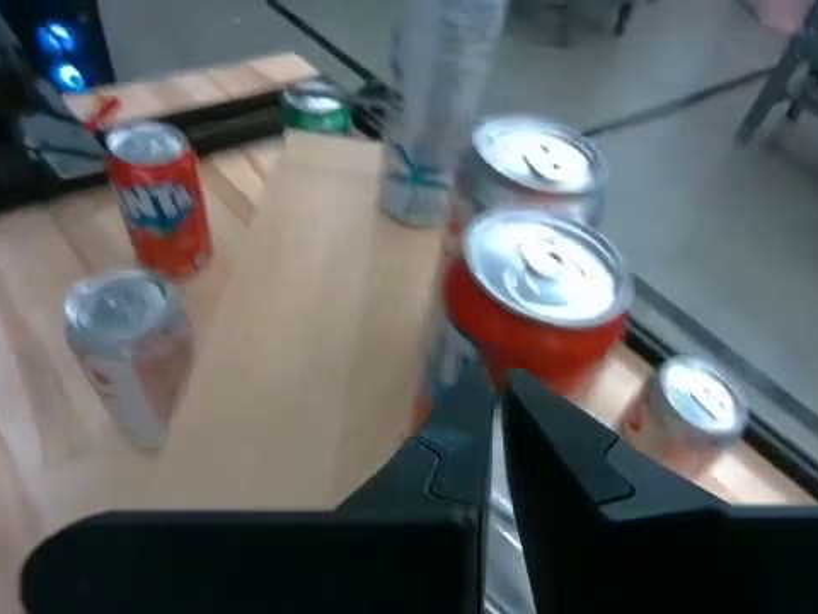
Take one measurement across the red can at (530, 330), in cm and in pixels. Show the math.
True size ~ 5.5 cm
Edge pixels: (443, 312), (611, 348)
Size in pixels = sqrt((611 - 443)**2 + (348 - 312)**2) = 172 px
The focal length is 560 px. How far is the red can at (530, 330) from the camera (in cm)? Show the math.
Depth = focal length * true size / size in pixels = 560 * 5.5 / 172 = 17.9 cm
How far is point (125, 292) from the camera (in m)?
0.324
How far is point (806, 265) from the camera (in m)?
2.123
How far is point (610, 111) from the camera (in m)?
2.722
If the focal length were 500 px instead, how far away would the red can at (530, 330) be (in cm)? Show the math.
Depth = focal length * true size / size in pixels = 500 * 5.5 / 172 = 16.0 cm
